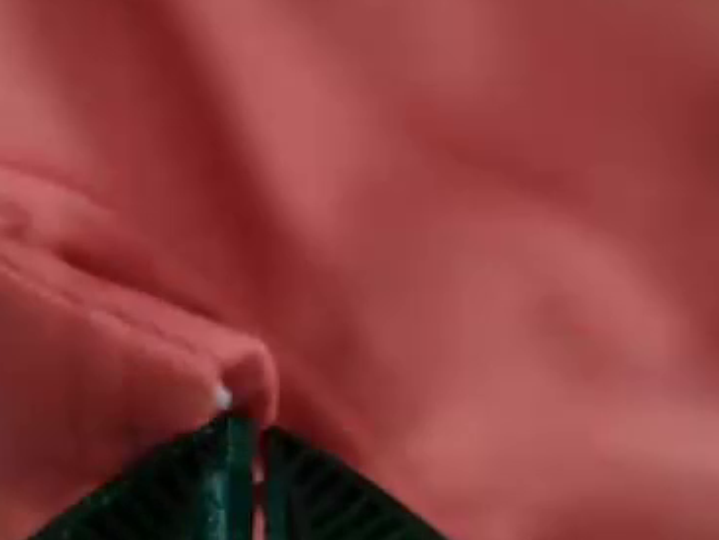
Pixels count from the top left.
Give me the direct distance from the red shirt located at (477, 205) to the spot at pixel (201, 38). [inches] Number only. 1.8
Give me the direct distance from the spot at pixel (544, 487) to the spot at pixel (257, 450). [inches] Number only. 1.8
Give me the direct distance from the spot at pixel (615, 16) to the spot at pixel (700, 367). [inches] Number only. 2.1
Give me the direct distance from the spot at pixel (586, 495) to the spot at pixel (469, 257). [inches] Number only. 1.7
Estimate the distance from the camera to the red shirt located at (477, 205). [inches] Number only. 5.2
